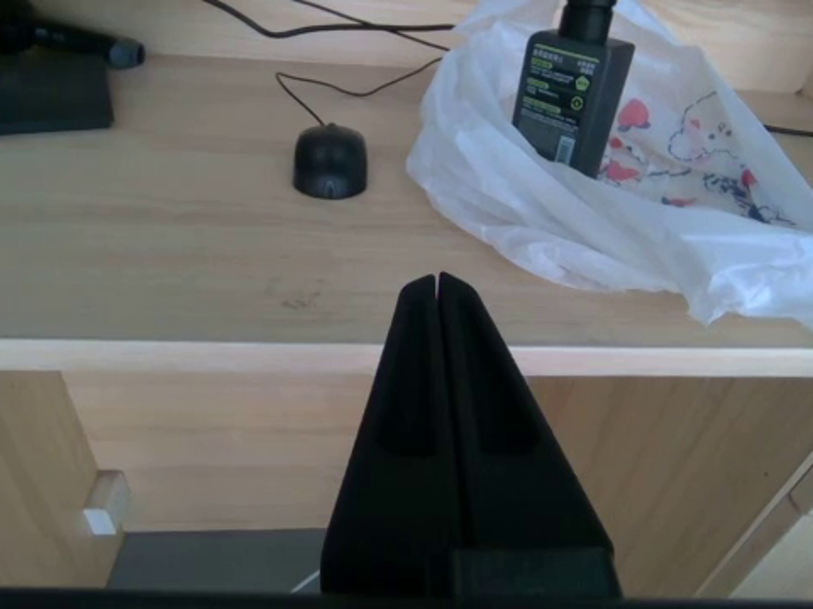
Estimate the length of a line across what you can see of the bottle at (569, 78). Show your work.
Real span ≈ 6.5 cm
Edge pixels: (523, 65), (621, 94)
Span in the image = √((621 - 523)² + (94 - 65)²) = 102 px
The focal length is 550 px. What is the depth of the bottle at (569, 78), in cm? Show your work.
Distance = focal length × real span / span in the image = 550 × 6.5 / 102 = 35.0 cm
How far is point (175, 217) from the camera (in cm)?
31.7
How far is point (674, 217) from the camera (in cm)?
23.0
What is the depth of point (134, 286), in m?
0.264
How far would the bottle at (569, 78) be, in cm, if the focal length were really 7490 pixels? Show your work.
Distance = focal length × real span / span in the image = 7490 × 6.5 / 102 = 477.3 cm
